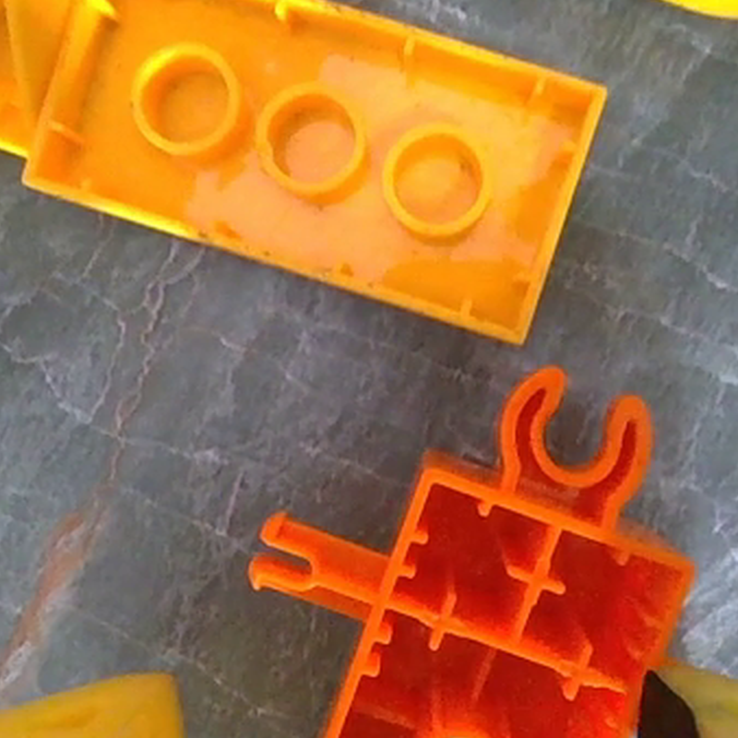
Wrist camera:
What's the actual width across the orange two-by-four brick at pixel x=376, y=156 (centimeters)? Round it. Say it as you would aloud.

Three centimetres

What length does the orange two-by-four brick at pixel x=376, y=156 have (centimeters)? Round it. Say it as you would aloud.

Six centimetres

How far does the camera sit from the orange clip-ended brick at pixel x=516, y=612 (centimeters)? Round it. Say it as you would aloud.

Nine centimetres

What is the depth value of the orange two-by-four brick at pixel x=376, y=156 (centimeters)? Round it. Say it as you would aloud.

Eleven centimetres

